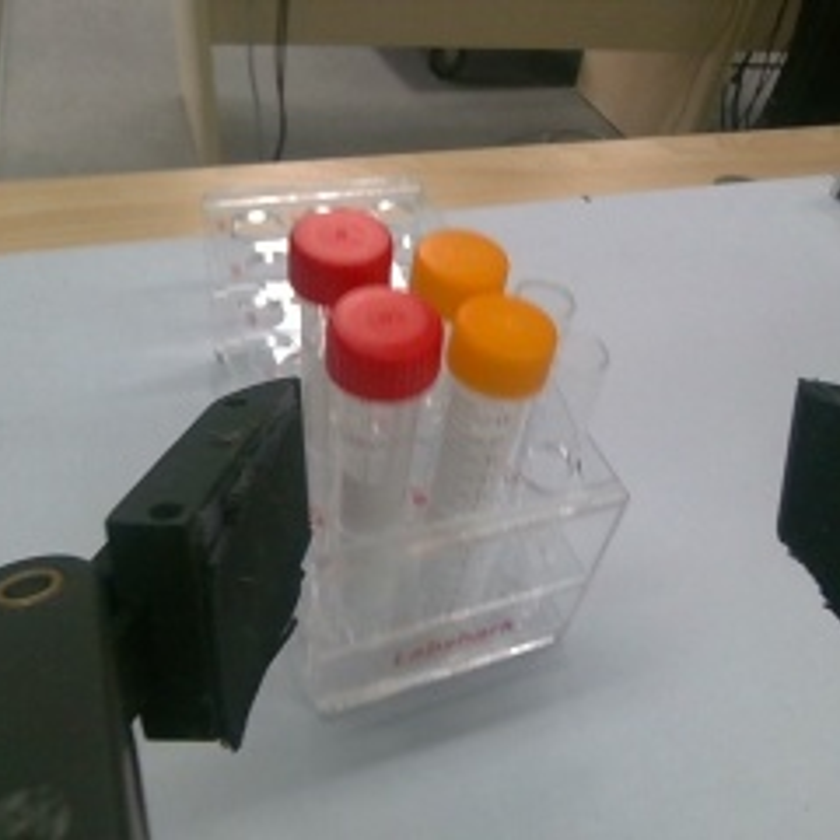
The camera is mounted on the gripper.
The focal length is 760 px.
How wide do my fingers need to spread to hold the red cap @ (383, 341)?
2.0 cm
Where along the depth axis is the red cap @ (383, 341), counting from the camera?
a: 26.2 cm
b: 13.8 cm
b
